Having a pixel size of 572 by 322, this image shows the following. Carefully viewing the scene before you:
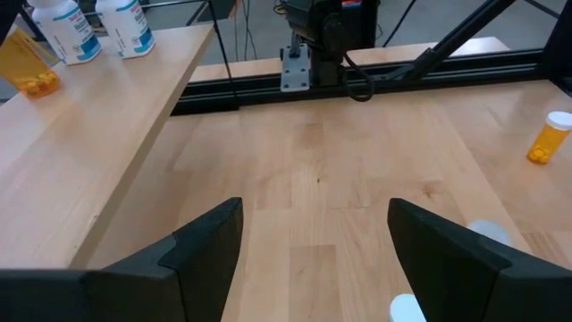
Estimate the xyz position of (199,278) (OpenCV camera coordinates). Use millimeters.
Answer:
(-21, 28, 69)

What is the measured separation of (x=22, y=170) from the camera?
0.221 m

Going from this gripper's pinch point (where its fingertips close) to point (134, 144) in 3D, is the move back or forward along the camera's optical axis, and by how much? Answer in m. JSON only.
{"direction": "forward", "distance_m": 0.119}

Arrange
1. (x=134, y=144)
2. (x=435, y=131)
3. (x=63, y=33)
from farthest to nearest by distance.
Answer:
(x=435, y=131), (x=63, y=33), (x=134, y=144)

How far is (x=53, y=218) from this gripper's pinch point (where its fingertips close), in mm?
175

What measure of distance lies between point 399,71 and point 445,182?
225mm

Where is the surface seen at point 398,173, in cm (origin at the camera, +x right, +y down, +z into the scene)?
(13.9, 1.2, 36.6)

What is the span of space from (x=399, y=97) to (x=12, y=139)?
494 mm

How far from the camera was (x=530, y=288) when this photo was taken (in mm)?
50

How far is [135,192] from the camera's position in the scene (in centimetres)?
40.0

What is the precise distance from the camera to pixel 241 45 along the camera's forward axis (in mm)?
2642

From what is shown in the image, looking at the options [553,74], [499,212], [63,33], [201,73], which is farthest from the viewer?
[201,73]

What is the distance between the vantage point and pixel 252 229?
0.332m

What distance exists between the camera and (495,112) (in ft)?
1.395

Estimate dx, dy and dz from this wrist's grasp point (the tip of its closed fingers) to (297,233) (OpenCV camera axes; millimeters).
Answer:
(0, 58, 212)

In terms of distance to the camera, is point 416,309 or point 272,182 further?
point 272,182

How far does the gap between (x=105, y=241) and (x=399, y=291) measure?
334 millimetres

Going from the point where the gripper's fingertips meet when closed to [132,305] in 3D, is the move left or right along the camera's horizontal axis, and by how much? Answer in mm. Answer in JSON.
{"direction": "left", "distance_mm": 35}

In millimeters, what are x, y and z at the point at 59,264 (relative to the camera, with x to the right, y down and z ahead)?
(-125, 55, 157)

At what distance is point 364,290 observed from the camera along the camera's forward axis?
0.269 meters

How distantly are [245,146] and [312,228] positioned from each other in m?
0.178

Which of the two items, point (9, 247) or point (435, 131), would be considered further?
point (435, 131)

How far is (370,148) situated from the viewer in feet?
1.321

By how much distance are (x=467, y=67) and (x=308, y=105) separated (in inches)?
11.22

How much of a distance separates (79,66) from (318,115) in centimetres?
33.5

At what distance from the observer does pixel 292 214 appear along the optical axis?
0.340 m

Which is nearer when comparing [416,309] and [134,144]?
[416,309]
